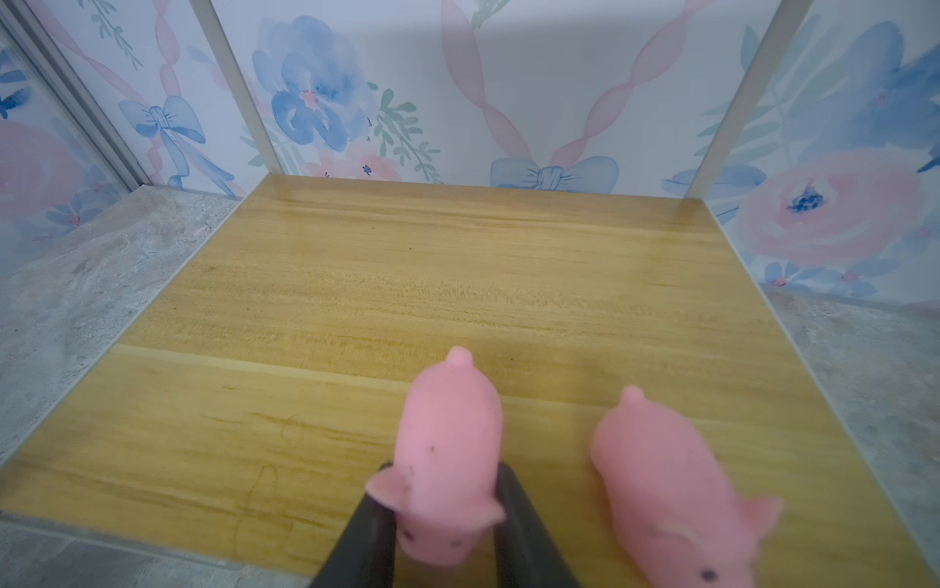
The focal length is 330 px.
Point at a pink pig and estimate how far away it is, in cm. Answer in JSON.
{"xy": [690, 531], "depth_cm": 7.4}
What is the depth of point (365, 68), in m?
0.367
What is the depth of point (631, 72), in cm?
30.5
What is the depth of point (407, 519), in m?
0.078
